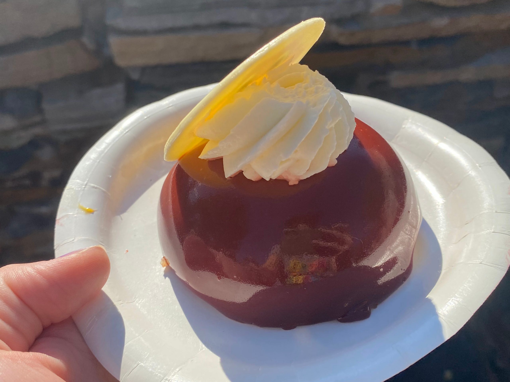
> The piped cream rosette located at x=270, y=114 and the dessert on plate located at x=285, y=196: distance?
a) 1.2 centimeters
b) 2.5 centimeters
b) 2.5 centimeters
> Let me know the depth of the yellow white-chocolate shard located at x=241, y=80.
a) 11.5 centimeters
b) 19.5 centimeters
b) 19.5 centimeters
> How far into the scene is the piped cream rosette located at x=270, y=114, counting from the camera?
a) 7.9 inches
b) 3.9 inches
a) 7.9 inches
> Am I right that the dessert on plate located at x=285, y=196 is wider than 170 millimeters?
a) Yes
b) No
b) No
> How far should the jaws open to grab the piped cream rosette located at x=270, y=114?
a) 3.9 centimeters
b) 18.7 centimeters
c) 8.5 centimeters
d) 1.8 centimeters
a) 3.9 centimeters
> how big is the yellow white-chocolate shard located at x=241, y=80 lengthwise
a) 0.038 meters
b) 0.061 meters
b) 0.061 meters
